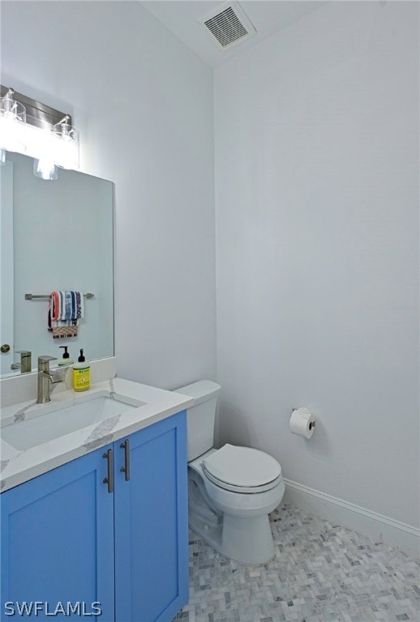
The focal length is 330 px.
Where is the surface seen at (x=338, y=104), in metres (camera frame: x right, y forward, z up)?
(0.69, 1.77, 1.12)

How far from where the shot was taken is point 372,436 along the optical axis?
67.9 inches

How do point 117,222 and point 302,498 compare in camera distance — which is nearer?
point 117,222

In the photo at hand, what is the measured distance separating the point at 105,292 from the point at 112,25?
52.1 inches

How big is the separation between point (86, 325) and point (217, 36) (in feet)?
6.24

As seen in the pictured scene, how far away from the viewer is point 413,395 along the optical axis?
1.61 meters

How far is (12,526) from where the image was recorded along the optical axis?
0.79m

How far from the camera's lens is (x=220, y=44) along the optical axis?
2.05 metres

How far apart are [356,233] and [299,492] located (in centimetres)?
154

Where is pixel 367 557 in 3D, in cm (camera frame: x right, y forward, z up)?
(77, 160, -120)

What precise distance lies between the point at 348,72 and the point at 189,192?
106 cm

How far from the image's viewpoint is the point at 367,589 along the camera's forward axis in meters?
1.42

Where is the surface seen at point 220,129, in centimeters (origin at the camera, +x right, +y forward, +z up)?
(7, 226, 125)

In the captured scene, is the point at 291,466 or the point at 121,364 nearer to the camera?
the point at 121,364

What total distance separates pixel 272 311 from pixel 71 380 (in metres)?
1.22

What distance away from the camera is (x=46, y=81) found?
1364 mm

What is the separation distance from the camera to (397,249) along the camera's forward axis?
162 centimetres

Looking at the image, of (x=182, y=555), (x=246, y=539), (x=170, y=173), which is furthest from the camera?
(x=170, y=173)

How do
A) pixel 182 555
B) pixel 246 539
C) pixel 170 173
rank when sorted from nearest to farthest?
pixel 182 555, pixel 246 539, pixel 170 173

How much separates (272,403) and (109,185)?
5.20ft

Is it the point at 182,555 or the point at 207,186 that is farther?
the point at 207,186

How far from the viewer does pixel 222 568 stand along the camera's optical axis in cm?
155

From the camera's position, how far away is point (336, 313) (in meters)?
1.81
